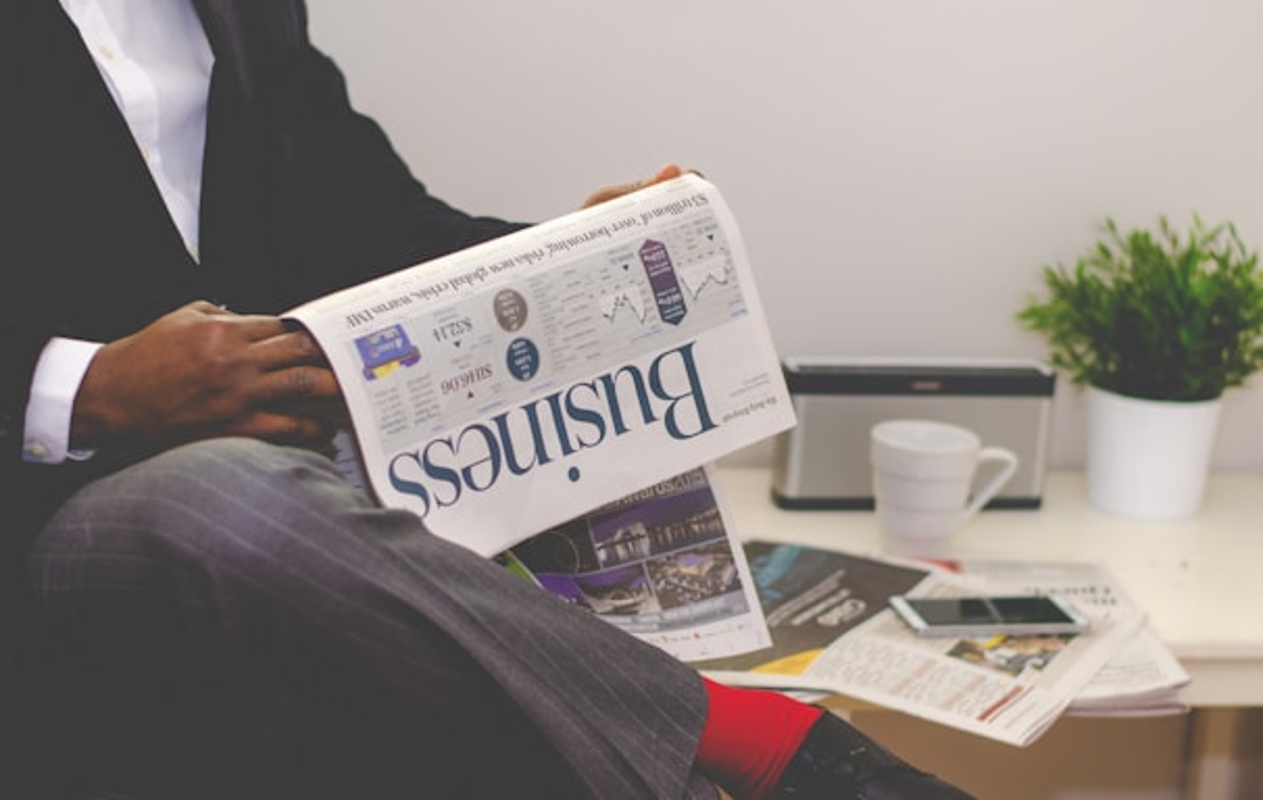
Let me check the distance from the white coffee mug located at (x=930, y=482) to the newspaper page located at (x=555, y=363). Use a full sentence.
The estimated distance from the newspaper page located at (x=555, y=363) to the white coffee mug located at (x=930, y=482) is 0.49 m.
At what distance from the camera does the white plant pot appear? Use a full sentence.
The distance between the lens and the white plant pot is 2.06 m.
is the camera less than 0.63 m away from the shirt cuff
No.
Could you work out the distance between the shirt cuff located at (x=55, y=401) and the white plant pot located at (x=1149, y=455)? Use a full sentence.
The real-world distance between the shirt cuff located at (x=55, y=401) and the white plant pot located at (x=1149, y=455) is approximately 1.11 m.
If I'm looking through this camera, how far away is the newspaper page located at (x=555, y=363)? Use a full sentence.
The camera's distance to the newspaper page located at (x=555, y=363) comes out to 1.59 m.
